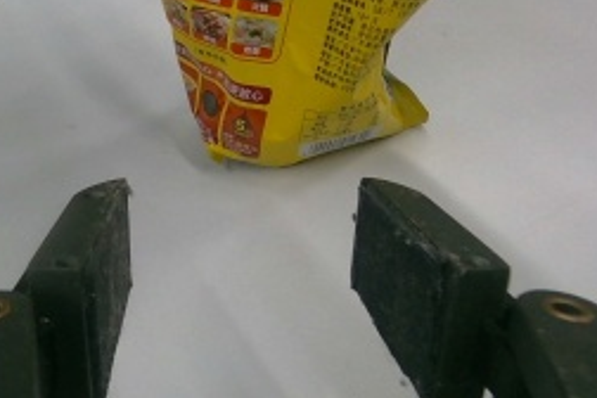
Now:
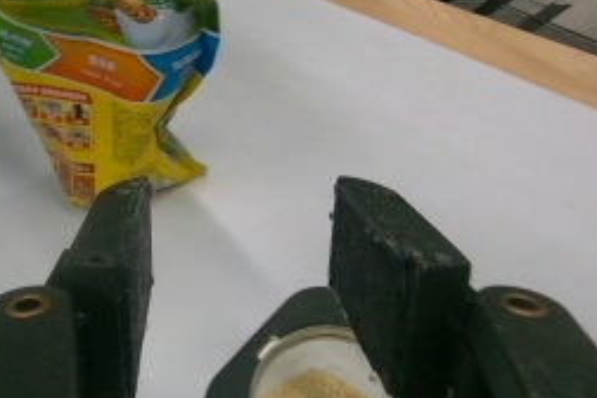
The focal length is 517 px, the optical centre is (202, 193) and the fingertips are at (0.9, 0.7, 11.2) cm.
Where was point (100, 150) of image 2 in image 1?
[291, 62]
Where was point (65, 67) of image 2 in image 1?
out of view
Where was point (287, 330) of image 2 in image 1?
out of view
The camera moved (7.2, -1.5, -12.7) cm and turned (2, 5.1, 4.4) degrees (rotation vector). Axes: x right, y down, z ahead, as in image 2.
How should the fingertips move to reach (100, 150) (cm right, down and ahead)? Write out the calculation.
Match in image 1: (291, 62)
Lens distortion: small
Without the rotation = (291, 62) rotated by (-2, -5.1, -4.4) degrees = (234, 78)
Shift in x = 234 - 100 = 134 px
Pixels from centre = 234 - 202 = 32 px
Depth = (focal length * move right - pixels from centre * move ahead) / shift = (517 * 7.2 - 32 * (-12.7)) / 134 = (3722.4 - (-406.4)) / 134 = 4128.8 / 134 = 30.8 cm
Right of the camera = (x - centre x) * depth / focal length = (100 - 202) * 30.8 / 517 = -6.1 cm
Down from the camera = (y - centre y) * depth / focal length = (150 - 193) * 30.8 / 517 = -2.6 cm
From the fingertips = (right, down, depth) - fingertips = (-6.1, -2.6, 30.8) - (0.9, 0.7, 11.2) = (-7.0, -3.3, 19.6) cm
Between the fingers? no
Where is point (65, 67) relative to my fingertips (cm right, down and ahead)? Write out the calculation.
Match in image 1: out of view, so can't triangulate
Depth ≈ 28.2 cm
Right of the camera = (x - centre x) * depth / focal length = (65 - 202) * 28.2 / 517 = -7.5 cm
Down from the camera = (y - centre y) * depth / focal length = (67 - 193) * 28.2 / 517 = -6.9 cm
From the fingertips = (right, down, depth) - fingertips = (-7.5, -6.9, 28.2) - (0.9, 0.7, 11.2) = (-8.4, -7.6, 17.0) cm
Between the fingers? no
